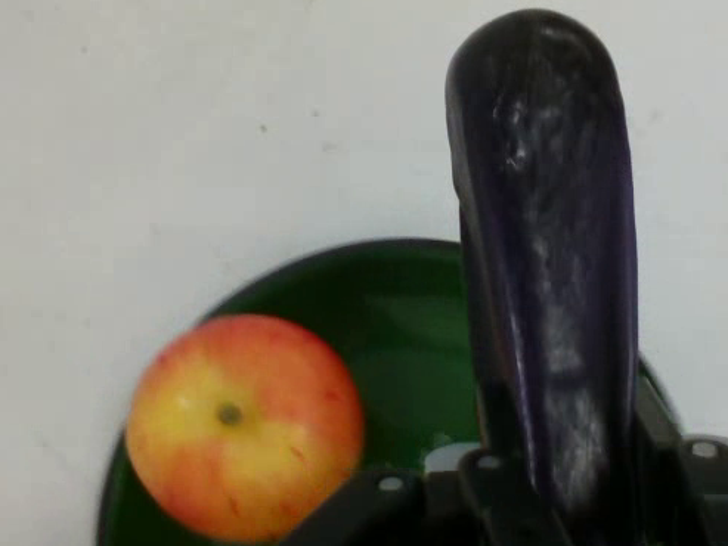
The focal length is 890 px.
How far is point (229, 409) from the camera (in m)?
0.304
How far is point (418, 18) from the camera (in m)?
0.428
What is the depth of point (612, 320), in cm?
17.5
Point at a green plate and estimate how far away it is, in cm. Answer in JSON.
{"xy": [390, 320], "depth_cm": 36.8}
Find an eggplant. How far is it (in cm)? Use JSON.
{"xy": [547, 272], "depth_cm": 17.3}
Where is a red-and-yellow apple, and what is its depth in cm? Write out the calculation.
Location: (242, 425)
Edges: (158, 502), (330, 349)
Apparent size = sqrt((330 - 158)^2 + (502 - 349)^2) = 230 px
Real size ≈ 7.8 cm
Depth = focal length * real size / apparent size = 890 * 7.8 / 230 = 30.2 cm
